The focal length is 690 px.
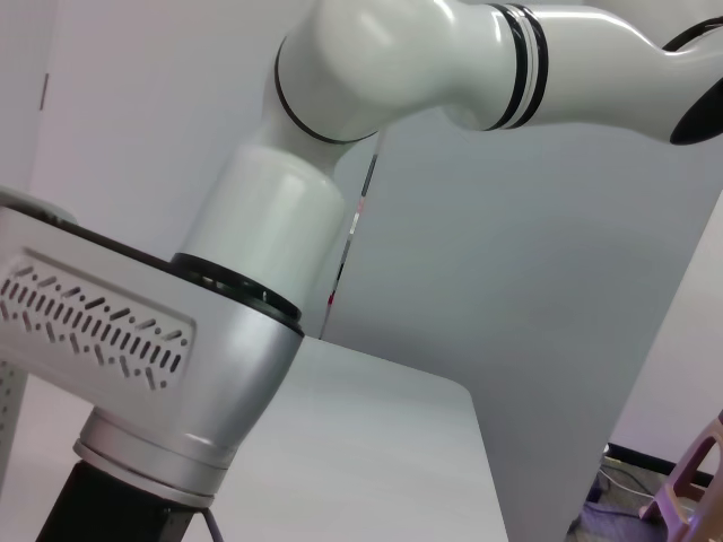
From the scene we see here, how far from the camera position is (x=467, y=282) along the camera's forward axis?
0.852 m

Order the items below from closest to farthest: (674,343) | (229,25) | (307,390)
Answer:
(307,390), (229,25), (674,343)

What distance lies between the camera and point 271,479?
528 millimetres

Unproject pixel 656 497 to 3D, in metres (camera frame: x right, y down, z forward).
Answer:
(0.927, 0.681, 2.127)

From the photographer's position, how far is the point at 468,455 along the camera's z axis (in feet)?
2.171

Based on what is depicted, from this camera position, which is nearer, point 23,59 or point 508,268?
point 23,59

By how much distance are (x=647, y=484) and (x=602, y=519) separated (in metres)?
0.420

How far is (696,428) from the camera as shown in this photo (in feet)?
7.981

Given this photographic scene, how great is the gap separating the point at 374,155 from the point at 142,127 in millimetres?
275

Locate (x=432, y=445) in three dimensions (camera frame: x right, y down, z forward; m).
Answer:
(0.075, 0.163, 0.660)

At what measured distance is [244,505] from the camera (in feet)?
1.604

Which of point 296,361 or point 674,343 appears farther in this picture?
point 674,343

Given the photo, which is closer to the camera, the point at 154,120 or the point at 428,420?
the point at 428,420

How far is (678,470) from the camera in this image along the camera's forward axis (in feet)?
6.820

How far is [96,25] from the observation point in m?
0.784

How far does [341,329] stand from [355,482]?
1.124ft

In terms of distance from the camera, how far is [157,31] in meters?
0.787

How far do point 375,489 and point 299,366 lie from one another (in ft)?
0.682

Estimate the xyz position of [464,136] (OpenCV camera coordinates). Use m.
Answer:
(0.130, -0.164, 0.808)

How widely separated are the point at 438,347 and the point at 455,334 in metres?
0.027

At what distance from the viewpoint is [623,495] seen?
2.282 metres

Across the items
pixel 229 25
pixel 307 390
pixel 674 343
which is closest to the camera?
pixel 307 390

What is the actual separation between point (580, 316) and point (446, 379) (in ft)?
0.600
